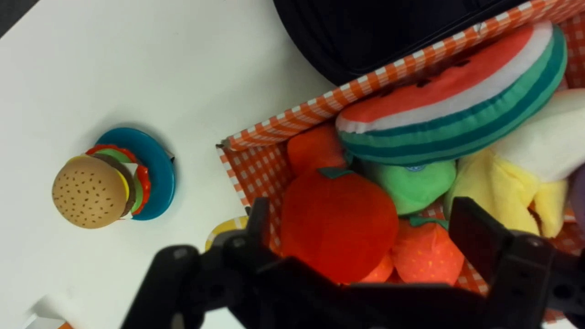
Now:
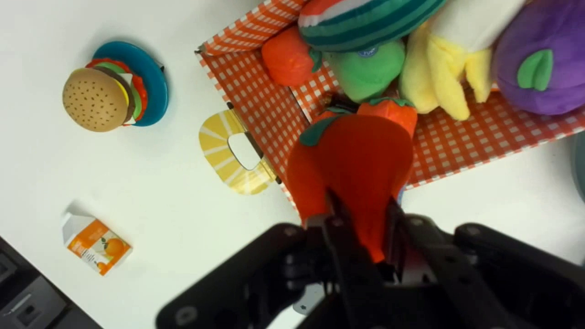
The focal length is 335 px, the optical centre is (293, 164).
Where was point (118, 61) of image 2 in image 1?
[124, 148]
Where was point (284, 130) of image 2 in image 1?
hidden
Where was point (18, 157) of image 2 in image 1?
out of view
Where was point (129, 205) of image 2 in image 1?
[108, 307]
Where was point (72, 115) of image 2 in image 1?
[60, 208]
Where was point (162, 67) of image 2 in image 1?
[172, 158]
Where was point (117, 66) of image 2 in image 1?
[122, 154]
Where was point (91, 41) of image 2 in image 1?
[97, 125]
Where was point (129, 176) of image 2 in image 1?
[113, 273]
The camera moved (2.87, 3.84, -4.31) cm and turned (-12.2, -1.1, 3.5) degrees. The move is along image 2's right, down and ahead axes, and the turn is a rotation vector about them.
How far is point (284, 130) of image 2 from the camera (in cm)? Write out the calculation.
Same point in image 1: hidden, so can't triangulate
Depth by eye ≈ 32.3 cm
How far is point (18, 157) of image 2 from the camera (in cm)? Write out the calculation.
Same point in image 1: out of view, so can't triangulate
Depth by eye ≈ 48.7 cm
